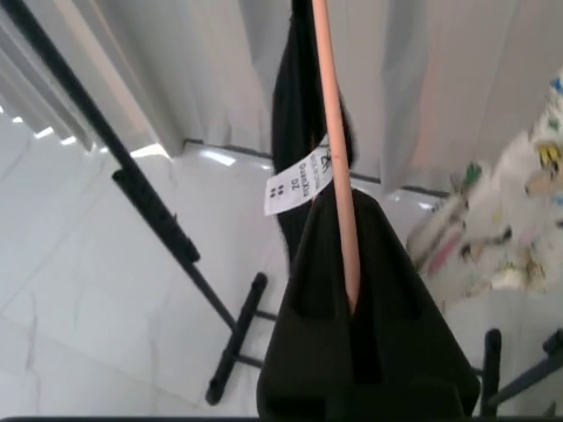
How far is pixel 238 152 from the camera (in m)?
1.642

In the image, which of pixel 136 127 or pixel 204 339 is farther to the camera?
pixel 136 127

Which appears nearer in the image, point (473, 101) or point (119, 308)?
point (473, 101)

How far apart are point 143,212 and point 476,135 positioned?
0.987m

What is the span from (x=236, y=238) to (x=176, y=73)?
26.13 inches

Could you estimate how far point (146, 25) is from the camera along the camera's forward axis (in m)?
1.327

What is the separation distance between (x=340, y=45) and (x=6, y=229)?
1496mm

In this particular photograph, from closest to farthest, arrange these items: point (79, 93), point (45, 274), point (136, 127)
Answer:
1. point (79, 93)
2. point (45, 274)
3. point (136, 127)

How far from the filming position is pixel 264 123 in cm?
146.2

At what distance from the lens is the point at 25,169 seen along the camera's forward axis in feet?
5.956

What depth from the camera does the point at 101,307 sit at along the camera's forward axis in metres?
1.334

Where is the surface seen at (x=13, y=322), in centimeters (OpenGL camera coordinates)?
(-90.7, -38.1, -135.6)

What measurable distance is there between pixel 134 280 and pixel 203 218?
0.328 metres

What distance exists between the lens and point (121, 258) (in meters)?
1.440

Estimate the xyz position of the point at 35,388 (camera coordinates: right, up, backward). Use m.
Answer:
(-0.742, -0.539, -1.202)

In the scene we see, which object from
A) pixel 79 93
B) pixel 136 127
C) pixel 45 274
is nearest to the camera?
pixel 79 93

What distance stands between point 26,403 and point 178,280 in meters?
0.550

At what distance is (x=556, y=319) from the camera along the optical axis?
1.046 metres

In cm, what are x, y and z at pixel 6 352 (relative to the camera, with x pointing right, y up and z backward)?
(-88.8, -45.9, -129.3)

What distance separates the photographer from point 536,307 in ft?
3.530

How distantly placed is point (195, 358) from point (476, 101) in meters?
1.130

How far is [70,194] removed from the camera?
66.07 inches
